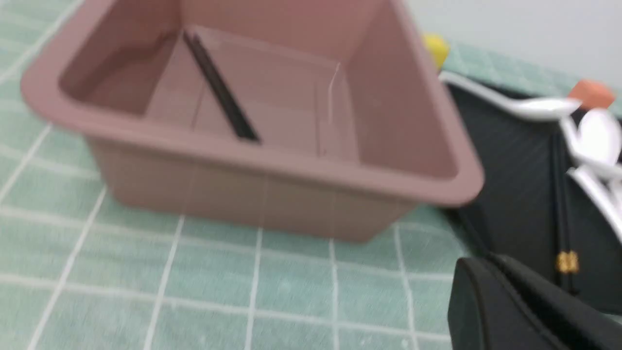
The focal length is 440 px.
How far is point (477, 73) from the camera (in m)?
0.563
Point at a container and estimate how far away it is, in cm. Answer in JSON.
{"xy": [363, 153], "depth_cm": 35.0}
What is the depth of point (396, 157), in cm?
30.3
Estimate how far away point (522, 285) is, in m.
0.100
